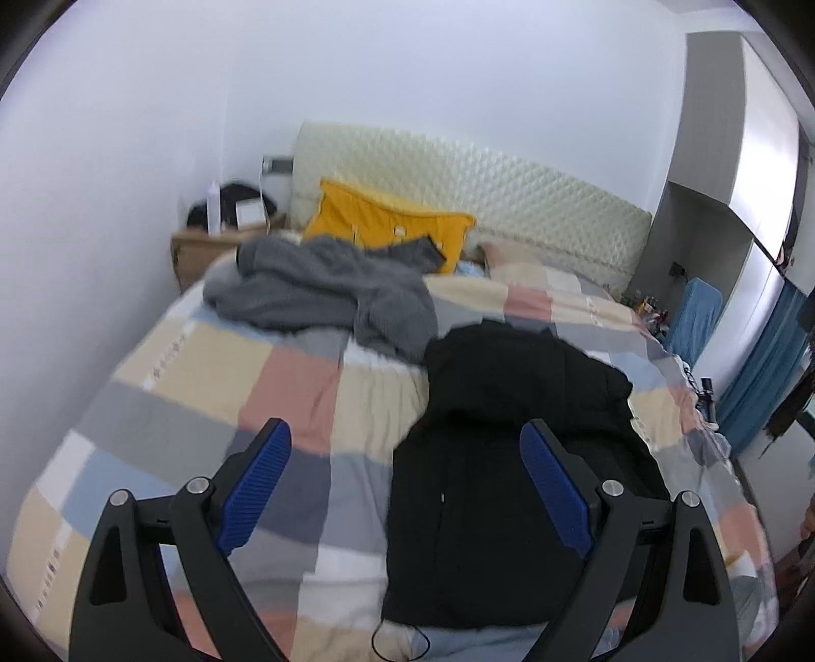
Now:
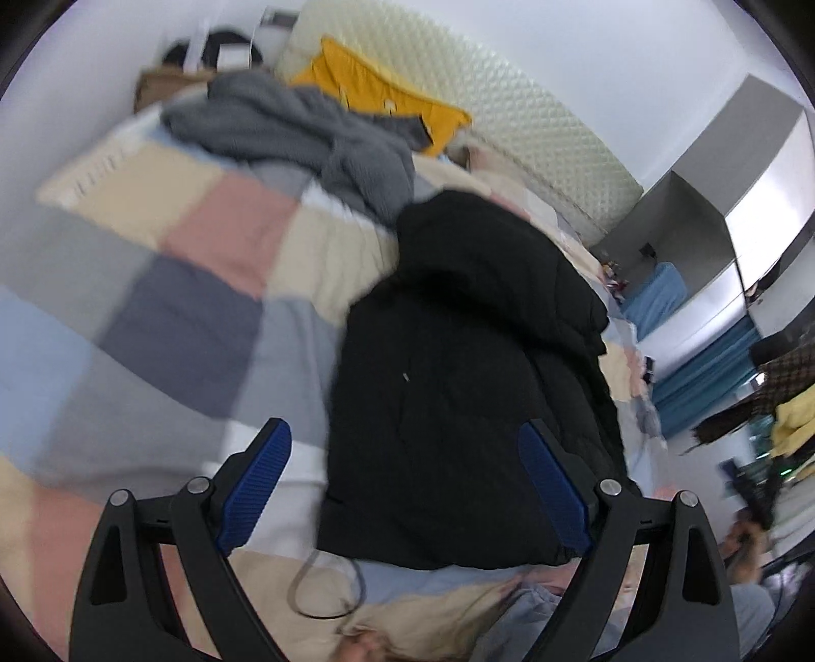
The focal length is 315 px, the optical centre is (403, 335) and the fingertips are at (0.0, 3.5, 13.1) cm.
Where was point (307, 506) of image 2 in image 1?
[375, 595]
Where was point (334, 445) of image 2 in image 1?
[390, 552]
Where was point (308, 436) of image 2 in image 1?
[374, 549]
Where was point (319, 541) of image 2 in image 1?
[382, 613]
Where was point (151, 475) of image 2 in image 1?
[265, 583]
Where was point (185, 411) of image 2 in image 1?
[284, 541]
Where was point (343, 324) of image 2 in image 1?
[390, 464]
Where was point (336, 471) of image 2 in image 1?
[392, 567]
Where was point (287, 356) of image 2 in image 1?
[352, 496]
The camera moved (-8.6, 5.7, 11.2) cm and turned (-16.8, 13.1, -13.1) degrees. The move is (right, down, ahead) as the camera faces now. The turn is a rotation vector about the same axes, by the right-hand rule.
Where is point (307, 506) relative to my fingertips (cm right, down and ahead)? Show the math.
Match in image 1: (375, 595)
Lens distortion: too large to triangulate
Estimated depth ≈ 24.1 cm
Right of the camera ≈ -8.6 cm
Down from the camera ≈ 15.3 cm
From the fingertips = (right, down, depth) - fingertips = (-8.6, 15.3, 24.1) - (0.0, 3.5, 13.1) = (-8.6, 11.8, 11.0) cm
Between the fingers? no
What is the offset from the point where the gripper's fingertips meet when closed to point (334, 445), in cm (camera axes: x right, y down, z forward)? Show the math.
Match in image 1: (390, 552)
Lens distortion: too large to triangulate
Estimated depth ≈ 26.5 cm
Right of the camera ≈ -6.2 cm
Down from the camera ≈ 9.8 cm
From the fingertips = (right, down, depth) - fingertips = (-6.2, 9.8, 26.5) - (0.0, 3.5, 13.1) = (-6.2, 6.3, 13.4) cm
Between the fingers? no
